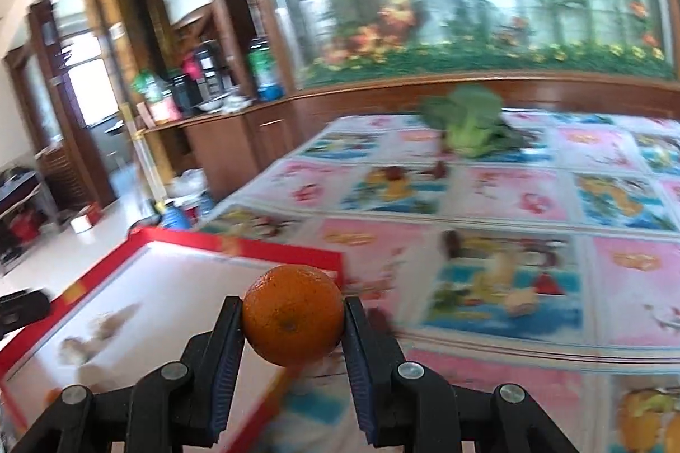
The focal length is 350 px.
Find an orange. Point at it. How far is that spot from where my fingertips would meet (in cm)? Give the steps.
Where the fingertips would meet: pixel (295, 311), depth: about 12.9 cm
Orange: pixel (292, 322), depth: about 10.2 cm
Ahead = object depth - fingertip depth = 10.2 - 12.9 = -2.7 cm
Right of the fingertips: about -0.1 cm
Down from the fingertips: about -0.4 cm
Straight-line distance = sqrt(ahead^2 + right^2 + down^2) = sqrt((-2.7)^2 + (-0.1)^2 + (-0.4)^2) = 2.7 cm
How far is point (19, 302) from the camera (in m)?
0.154
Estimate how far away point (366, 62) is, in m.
1.313
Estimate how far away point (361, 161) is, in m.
0.516
